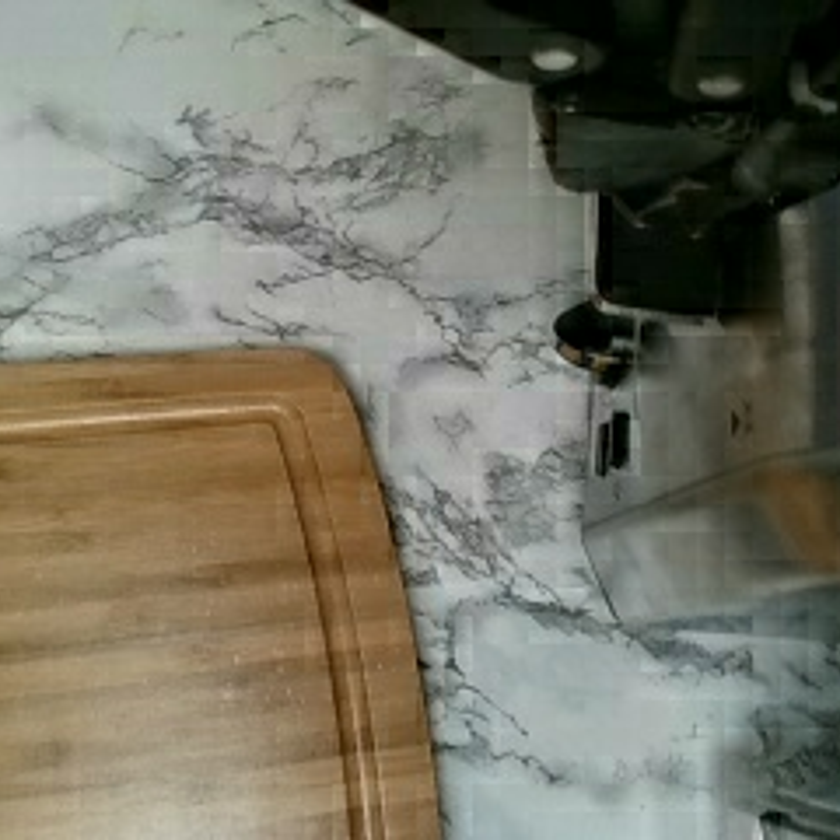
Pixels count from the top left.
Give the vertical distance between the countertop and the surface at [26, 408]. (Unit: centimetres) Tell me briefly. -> It's 1.9 cm up.
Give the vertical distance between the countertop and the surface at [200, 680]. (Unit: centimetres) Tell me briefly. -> It's 1.8 cm up.
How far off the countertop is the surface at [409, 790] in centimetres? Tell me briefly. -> Its height is 1.6 cm.
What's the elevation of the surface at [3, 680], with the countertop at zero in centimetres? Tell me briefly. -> It's 1.9 cm up.
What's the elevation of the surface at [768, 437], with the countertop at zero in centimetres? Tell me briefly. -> Its height is 15.2 cm.
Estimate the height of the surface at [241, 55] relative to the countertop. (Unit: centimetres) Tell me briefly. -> It's 0.0 cm up.
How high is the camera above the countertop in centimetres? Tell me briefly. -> The camera is at 34.7 cm.
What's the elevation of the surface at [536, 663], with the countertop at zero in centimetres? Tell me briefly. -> Its height is 0.0 cm.
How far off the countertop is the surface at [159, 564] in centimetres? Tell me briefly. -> Its height is 1.8 cm.
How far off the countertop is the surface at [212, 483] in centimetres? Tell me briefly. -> Its height is 1.9 cm.
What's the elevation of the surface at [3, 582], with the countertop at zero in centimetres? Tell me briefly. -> Its height is 1.9 cm.
